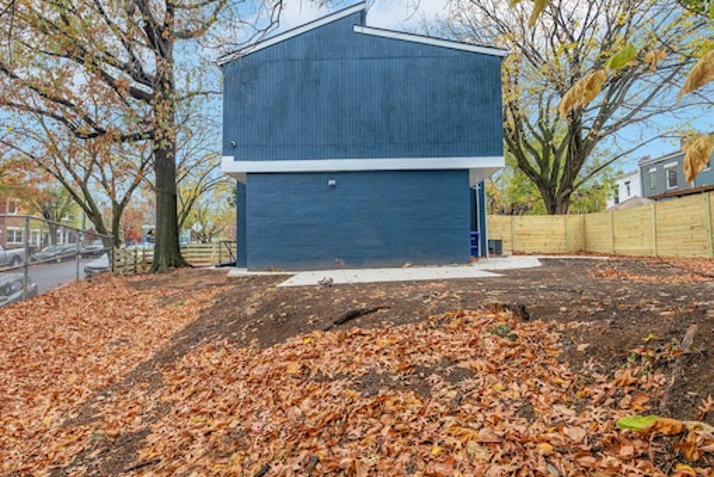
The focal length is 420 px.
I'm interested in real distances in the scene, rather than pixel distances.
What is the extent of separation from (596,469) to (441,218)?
9271mm

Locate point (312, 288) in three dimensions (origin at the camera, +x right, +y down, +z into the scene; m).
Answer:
(-0.74, 0.81, 6.94)

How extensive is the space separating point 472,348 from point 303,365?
1.43 metres

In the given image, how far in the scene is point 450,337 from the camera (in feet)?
12.1

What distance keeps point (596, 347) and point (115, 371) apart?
4.85 meters

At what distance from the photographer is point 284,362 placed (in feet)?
12.6

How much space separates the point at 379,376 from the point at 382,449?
0.83 m

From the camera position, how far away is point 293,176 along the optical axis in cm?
1112

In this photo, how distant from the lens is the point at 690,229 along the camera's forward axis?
11.9 m

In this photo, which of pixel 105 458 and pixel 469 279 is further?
pixel 469 279

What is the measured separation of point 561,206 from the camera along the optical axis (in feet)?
66.2

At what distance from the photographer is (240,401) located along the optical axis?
3338mm

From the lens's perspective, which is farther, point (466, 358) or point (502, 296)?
point (502, 296)

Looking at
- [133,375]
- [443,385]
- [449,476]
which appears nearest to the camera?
[449,476]

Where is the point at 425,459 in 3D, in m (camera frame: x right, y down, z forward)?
(0.36, 1.16, 2.25)

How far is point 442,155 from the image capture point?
36.1 ft

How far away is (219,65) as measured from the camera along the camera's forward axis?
11070 mm

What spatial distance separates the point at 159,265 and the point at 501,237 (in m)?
14.2

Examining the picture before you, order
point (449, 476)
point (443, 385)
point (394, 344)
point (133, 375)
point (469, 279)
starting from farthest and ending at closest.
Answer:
point (469, 279) → point (133, 375) → point (394, 344) → point (443, 385) → point (449, 476)

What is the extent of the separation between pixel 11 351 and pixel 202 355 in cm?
272

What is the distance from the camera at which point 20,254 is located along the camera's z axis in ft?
25.8

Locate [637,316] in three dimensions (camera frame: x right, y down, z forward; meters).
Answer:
(2.24, 0.62, 3.40)

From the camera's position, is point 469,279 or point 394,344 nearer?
point 394,344
